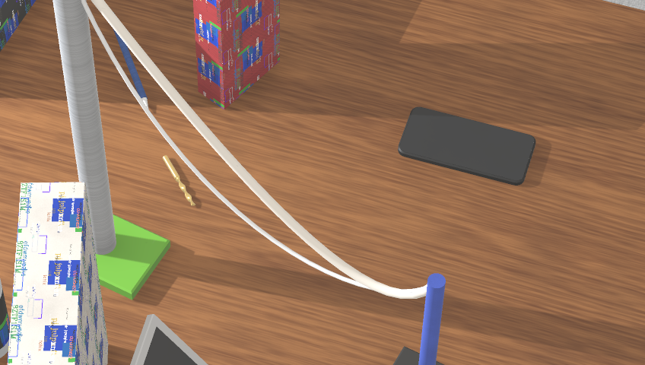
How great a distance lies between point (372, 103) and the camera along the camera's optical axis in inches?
84.72

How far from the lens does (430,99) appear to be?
2.16m

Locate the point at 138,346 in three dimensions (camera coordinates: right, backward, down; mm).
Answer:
(-168, -1775, 150)

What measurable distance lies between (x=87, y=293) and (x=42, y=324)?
96 millimetres

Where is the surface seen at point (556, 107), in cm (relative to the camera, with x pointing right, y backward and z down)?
(25.9, -215.2, -8.3)

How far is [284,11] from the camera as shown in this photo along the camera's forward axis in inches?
87.75

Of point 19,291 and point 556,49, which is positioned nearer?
point 19,291

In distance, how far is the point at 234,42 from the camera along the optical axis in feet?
6.80

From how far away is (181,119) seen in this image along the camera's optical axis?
2134mm

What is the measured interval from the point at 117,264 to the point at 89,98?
0.26 m

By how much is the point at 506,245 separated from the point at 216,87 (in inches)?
14.21

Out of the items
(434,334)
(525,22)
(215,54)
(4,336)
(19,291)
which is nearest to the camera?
(19,291)

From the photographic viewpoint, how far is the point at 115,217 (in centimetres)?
203.7

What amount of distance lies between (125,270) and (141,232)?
0.05 meters

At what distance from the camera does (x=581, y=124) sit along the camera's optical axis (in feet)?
7.02

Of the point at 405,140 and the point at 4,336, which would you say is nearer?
the point at 4,336

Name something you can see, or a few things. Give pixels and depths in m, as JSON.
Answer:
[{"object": "pen", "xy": [132, 69], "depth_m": 2.165}]

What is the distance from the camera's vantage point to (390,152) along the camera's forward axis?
6.929 feet
